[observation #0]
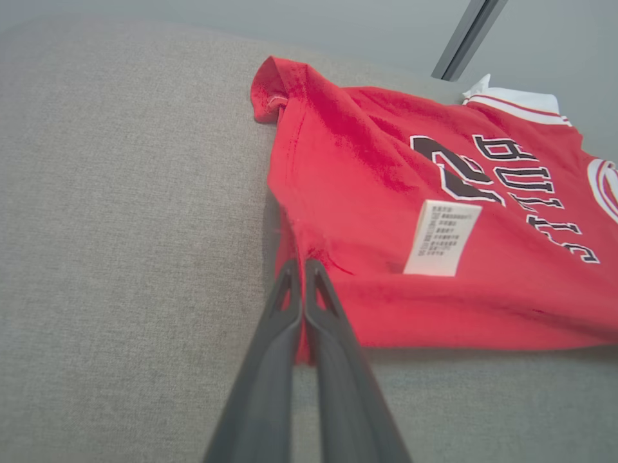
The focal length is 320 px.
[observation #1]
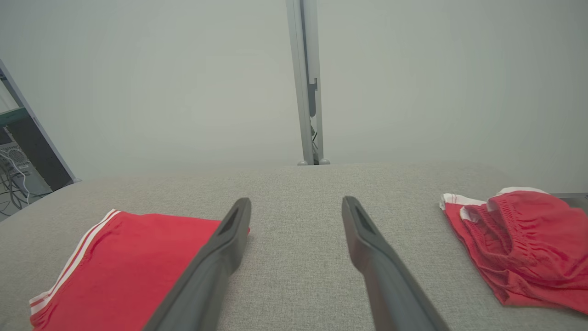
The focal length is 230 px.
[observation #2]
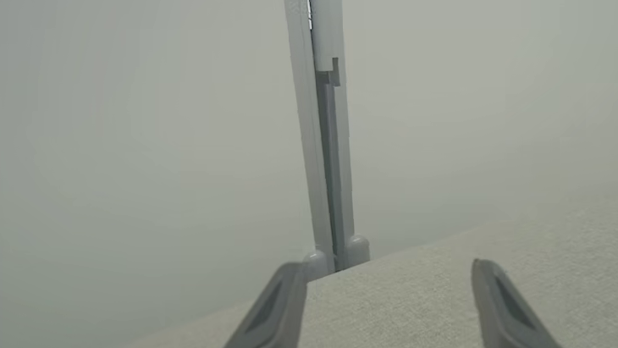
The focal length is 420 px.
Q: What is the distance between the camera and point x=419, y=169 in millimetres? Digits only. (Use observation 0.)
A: 265
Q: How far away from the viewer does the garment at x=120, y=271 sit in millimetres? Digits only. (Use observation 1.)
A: 241
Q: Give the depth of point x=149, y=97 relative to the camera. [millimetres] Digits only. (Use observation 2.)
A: 497
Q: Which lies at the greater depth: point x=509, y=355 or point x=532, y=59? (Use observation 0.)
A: point x=532, y=59
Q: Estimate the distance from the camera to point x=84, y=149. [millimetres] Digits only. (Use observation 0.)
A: 238
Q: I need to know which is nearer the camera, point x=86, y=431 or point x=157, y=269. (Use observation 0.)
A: point x=86, y=431
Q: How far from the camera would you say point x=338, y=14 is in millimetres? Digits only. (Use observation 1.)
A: 578
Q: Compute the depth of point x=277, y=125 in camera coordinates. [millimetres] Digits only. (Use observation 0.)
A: 293
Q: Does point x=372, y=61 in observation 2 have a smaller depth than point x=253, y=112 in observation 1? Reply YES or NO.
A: YES.
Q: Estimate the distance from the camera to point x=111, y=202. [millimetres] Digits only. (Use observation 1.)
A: 455
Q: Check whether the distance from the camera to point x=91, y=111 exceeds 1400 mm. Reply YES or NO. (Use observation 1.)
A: NO.
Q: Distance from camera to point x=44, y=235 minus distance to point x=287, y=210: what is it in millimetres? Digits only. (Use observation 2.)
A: -117
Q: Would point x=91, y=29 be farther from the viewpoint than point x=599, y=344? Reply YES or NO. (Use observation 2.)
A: YES.
